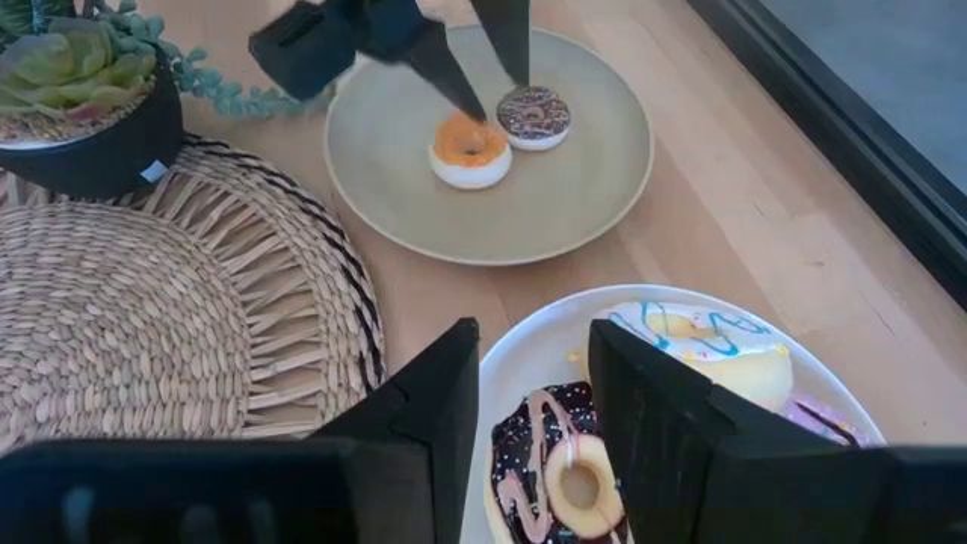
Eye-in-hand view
Only counting the approach direction, the plant seen at (65, 77) is forward of the fingertip plane by 152 mm.
Along where the gripper points, the separation between its tips and the tan plate seen at (568, 189) is 200 mm.
The lateral move that lines the hand up with the plant seen at (65, 77) is 208 mm to the left.
Using the gripper's own axes, the move from the fingertips to the orange donut seen at (472, 142) is 16 mm to the left, 24 mm up and 203 mm forward.
The lateral offset of the dark donut seen at (532, 108) from the gripper fingertips is 22 mm to the right.
Counting only the direction the gripper points, the white plate seen at (525, 364) is ahead of the jaw tips by 107 mm.
Seen from the wrist camera, the tan plate seen at (568, 189) is offset from the fingertips by 42 mm to the right.
